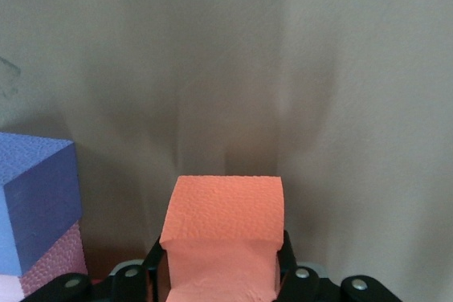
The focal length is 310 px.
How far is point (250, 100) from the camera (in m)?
0.18
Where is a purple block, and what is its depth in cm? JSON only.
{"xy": [31, 188], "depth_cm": 17.2}
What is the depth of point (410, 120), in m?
0.18
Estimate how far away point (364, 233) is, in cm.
20.8
